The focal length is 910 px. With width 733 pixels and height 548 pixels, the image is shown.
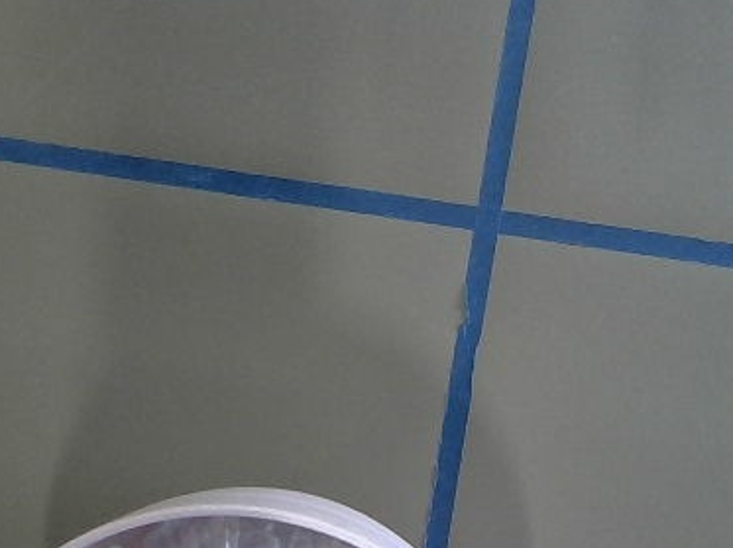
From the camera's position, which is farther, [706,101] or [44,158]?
[44,158]

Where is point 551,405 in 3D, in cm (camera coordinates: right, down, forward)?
(7.8, 5.5, 37.9)

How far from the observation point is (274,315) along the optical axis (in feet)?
1.263

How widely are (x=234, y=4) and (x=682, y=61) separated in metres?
0.184

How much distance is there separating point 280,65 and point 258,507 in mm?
179

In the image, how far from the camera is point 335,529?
0.290 meters

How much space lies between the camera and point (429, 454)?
0.386 metres

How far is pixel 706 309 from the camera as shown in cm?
37.0

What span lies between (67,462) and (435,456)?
15.8 cm

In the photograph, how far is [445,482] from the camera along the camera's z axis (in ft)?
1.269

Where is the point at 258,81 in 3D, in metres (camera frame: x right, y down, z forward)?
(-0.044, -0.079, 0.375)

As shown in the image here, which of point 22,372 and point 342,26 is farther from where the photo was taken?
point 22,372

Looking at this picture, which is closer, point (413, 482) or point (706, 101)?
point (706, 101)

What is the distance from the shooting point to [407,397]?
0.384 meters

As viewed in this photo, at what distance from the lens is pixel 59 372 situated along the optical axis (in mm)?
395

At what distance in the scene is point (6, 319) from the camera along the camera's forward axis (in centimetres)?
39.5

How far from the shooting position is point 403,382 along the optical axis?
383 millimetres

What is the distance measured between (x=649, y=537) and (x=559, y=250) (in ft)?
0.421

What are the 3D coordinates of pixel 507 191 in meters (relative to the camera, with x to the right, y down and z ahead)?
(0.058, -0.034, 0.371)

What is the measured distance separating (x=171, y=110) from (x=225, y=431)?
137 mm

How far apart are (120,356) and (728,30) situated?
0.285 meters
